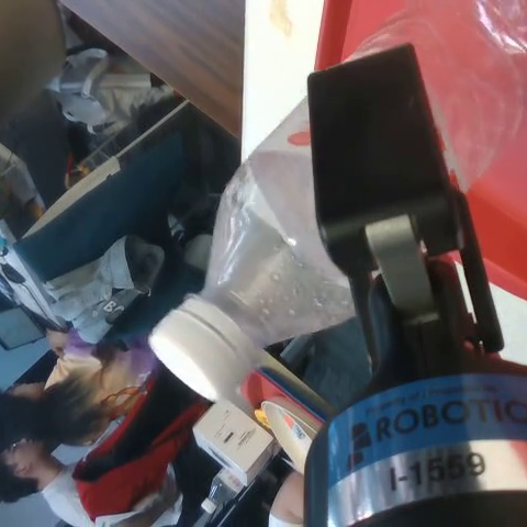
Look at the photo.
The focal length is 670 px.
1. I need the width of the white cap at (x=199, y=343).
about 3.1 centimetres
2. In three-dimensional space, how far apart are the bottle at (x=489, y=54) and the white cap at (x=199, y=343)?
about 14.4 centimetres
